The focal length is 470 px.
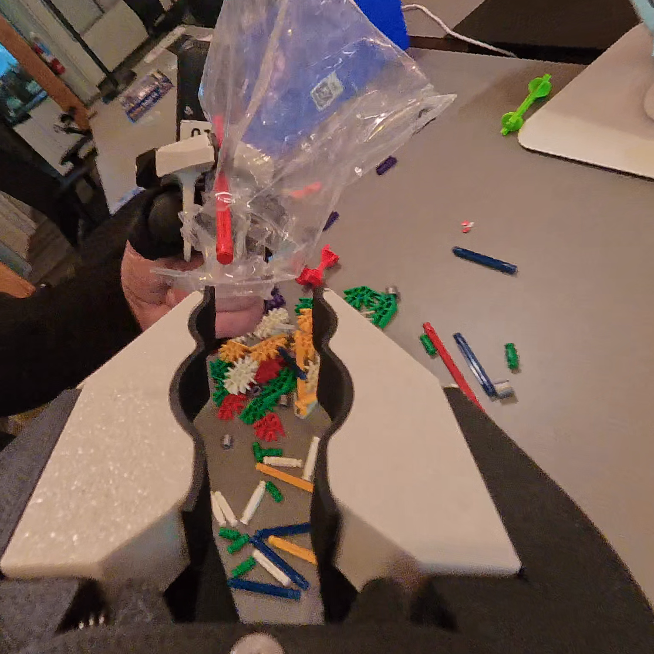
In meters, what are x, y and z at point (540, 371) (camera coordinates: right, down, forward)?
(0.129, 0.028, 0.315)

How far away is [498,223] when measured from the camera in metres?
0.404

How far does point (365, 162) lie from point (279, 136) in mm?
33

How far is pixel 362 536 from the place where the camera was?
0.069m

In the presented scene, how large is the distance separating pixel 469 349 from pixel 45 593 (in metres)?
0.321

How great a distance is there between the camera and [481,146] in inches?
18.49

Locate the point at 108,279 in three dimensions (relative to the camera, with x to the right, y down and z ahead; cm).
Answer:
(-18.1, -3.9, 36.8)

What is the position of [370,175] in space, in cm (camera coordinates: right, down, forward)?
(4.3, -16.6, 53.2)

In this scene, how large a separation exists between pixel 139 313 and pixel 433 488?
0.305m

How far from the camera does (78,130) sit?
267.6 centimetres

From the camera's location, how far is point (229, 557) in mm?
330

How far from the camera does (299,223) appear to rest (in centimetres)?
17.5

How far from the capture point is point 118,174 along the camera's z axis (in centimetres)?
150.4

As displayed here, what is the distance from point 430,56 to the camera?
620mm

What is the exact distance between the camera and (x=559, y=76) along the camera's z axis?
478 millimetres
